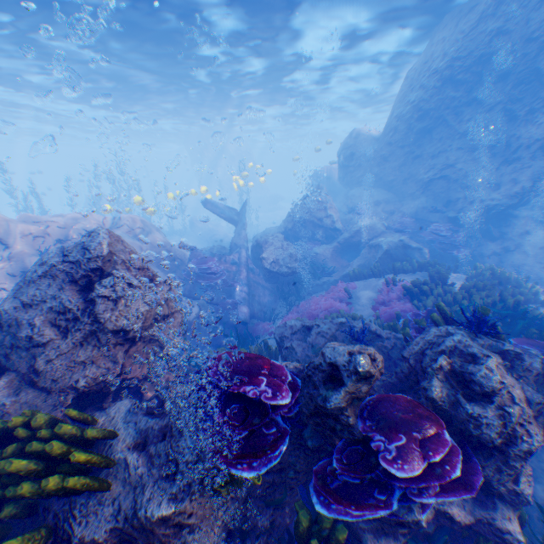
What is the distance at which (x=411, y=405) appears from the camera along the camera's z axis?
10.4 feet

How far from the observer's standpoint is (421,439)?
2.84 meters

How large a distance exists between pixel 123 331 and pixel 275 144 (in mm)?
61872

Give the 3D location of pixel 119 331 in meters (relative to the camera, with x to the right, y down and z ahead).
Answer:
(-2.23, 0.87, 3.97)

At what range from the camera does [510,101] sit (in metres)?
11.9

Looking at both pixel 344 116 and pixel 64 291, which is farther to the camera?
pixel 344 116

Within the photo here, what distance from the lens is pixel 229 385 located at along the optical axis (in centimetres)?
289

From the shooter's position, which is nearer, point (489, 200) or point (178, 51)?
point (489, 200)

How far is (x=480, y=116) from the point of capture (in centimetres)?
1278

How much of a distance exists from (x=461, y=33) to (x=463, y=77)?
5.61 feet

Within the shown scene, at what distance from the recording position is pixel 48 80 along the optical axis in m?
19.7

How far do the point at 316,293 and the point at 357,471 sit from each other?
10895mm

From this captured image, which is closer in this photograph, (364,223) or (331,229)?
(364,223)

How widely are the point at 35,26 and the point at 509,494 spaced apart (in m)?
22.4

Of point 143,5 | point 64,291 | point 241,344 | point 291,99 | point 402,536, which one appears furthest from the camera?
point 291,99

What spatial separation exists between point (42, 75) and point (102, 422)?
84.6 feet

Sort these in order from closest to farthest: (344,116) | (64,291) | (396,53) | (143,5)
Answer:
(64,291)
(143,5)
(396,53)
(344,116)

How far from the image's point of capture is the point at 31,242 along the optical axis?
9758 mm

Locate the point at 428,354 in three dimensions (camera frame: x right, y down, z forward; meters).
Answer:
(2.19, 1.14, 3.79)

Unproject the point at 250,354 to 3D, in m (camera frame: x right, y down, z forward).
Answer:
(-0.28, 1.04, 3.46)

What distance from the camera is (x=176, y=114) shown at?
3058 centimetres

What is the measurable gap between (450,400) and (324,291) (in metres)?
8.96

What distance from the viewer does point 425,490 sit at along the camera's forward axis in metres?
2.76
